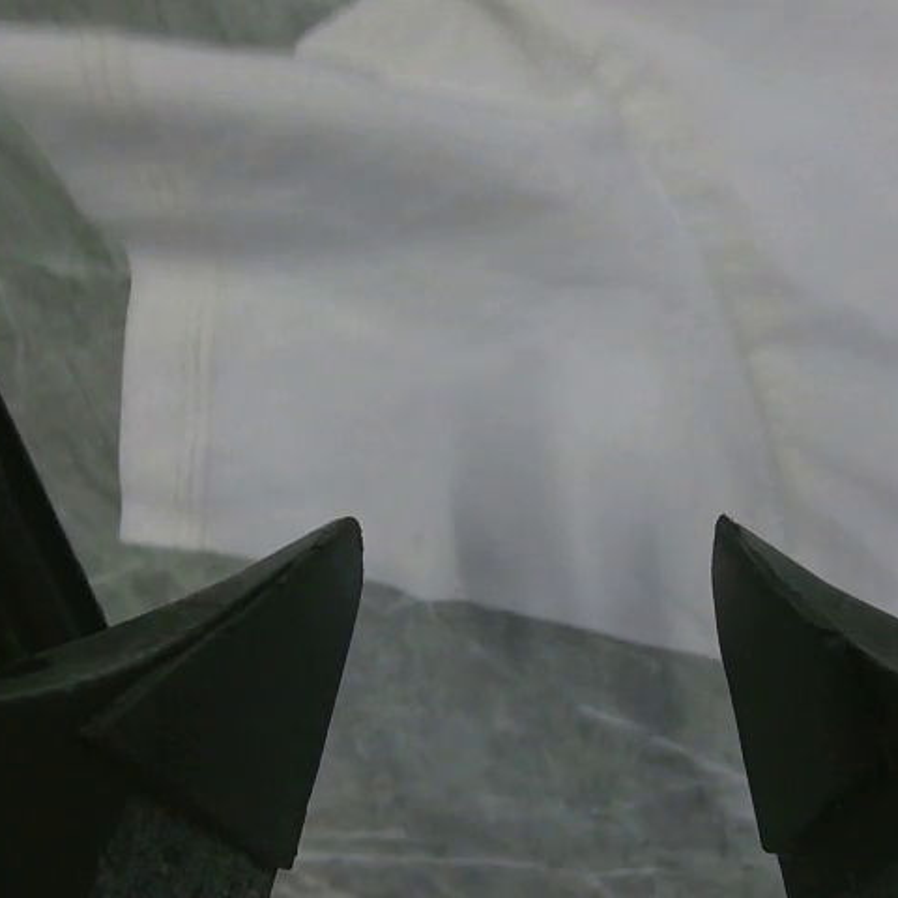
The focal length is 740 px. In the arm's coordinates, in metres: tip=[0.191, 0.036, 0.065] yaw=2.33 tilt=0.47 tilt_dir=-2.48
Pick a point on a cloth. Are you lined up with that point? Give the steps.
Cloth: pixel (476, 354)
Where the gripper would land: (532, 427)
Offset right in the image ~ -0.014 m
Offset up in the image ~ 0.022 m
Image right, in the arm's axes = (cos(yaw), sin(yaw)) = (cos(2.33), sin(2.33)) = (-0.688, 0.725)
Image up, in the arm's axes = (-sin(yaw), cos(yaw)) = (-0.725, -0.688)
Move = offset right * image right + offset up * image up = -0.014 * (-0.688, 0.725) + 0.022 * (-0.725, -0.688) = (-0.006, -0.025) m
Target = tip + move = (0.191, 0.036) + (-0.006, -0.025) = (0.185, 0.011) m
Distance to move = sqrt((-0.006)**2 + (-0.025)**2) = 0.026 m
Lined up (within 0.02 m)? 0.026 >= 0.02, so no
